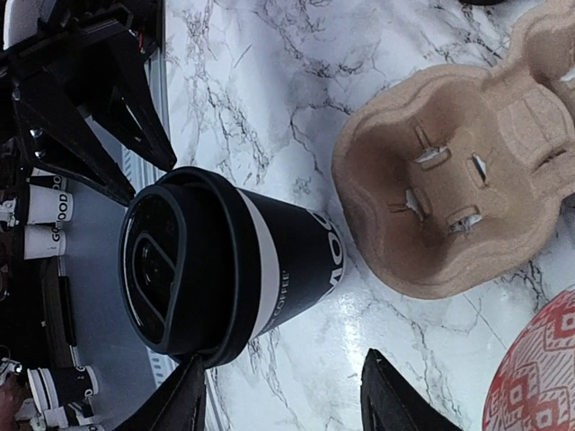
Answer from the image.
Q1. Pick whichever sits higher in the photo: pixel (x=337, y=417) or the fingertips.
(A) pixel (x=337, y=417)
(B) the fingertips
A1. B

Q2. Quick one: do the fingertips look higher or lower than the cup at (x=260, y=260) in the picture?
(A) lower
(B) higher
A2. A

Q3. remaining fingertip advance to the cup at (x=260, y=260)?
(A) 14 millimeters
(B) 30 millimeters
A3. B

